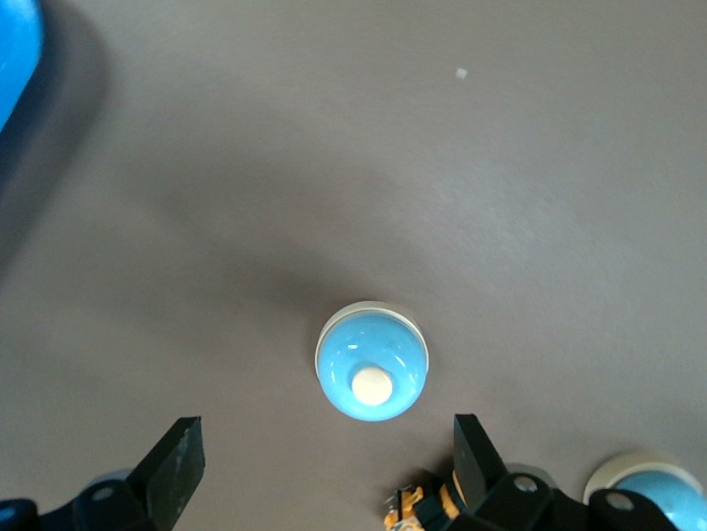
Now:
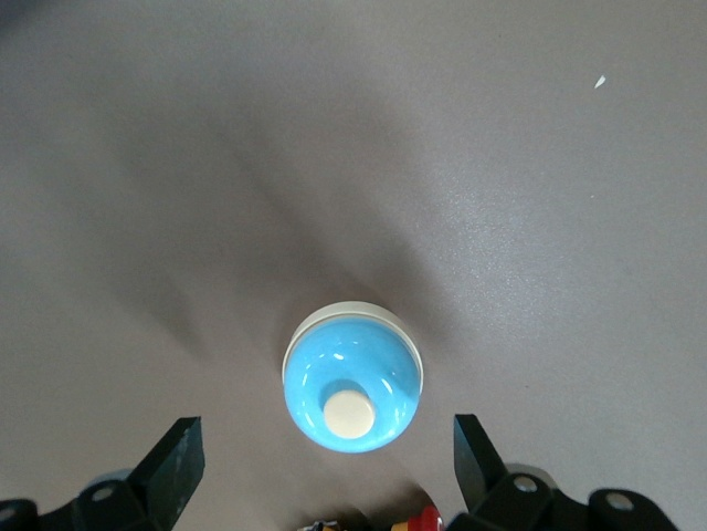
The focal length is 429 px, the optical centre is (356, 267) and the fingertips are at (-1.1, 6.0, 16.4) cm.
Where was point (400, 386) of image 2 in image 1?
[407, 355]
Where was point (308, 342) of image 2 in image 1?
[328, 344]
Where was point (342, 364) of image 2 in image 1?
[356, 351]
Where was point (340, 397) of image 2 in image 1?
[361, 375]
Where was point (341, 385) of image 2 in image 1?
[360, 366]
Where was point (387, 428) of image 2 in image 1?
[407, 388]
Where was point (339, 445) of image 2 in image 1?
[374, 413]
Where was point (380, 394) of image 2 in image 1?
[392, 364]
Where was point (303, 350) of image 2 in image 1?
[326, 351]
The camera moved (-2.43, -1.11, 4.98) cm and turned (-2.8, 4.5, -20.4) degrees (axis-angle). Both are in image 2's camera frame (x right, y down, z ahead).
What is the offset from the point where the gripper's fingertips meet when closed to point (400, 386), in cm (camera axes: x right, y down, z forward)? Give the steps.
In image 1: (407, 355)
Lens distortion: small
With the camera's turn undone = (407, 355) rotated by (2.8, -4.5, 20.4) degrees = (344, 340)
Disparity in x = 344 - 400 = -56 px
Pixels from centre = 344 - 356 = -12 px
Depth = (focal length * move right - pixels from centre * move ahead) / disparity = (429 * (-2.43) - (-12) * 4.98) / (-56) = (-1042.47 - (-59.76)) / (-56) = -982.71 / (-56) = 17.5 cm
Right of the camera = (x - centre x) * depth / focal length = (400 - 356) * 17.5 / 429 = 1.8 cm
Down from the camera = (y - centre y) * depth / focal length = (386 - 267) * 17.5 / 429 = 4.9 cm
Offset = (right, down, depth) - fingertips = (1.8, 4.9, 17.5) - (-1.1, 6.0, 16.4) = (2.9, -1.1, 1.1) cm
Between the fingers? maybe
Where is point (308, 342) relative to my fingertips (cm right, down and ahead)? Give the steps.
In image 1: (328, 344)
Lens distortion: small
With the camera's turn undone = (328, 344) rotated by (2.8, -4.5, 20.4) degrees = (273, 303)
Disparity in y = 303 - 342 = -39 px
Pixels from centre = 303 - 267 = 36 px
Depth = (focal length * move down - pixels from centre * move ahead) / disparity = (429 * (-1.11) - 36 * 4.98) / (-39) = (-476.19 - 179.28) / (-39) = -655.47 / (-39) = 16.8 cm
Right of the camera = (x - centre x) * depth / focal length = (308 - 356) * 16.8 / 429 = -1.9 cm
Down from the camera = (y - centre y) * depth / focal length = (342 - 267) * 16.8 / 429 = 2.9 cm
Offset = (right, down, depth) - fingertips = (-1.9, 2.9, 16.8) - (-1.1, 6.0, 16.4) = (-0.8, -3.1, 0.4) cm
Between the fingers? no
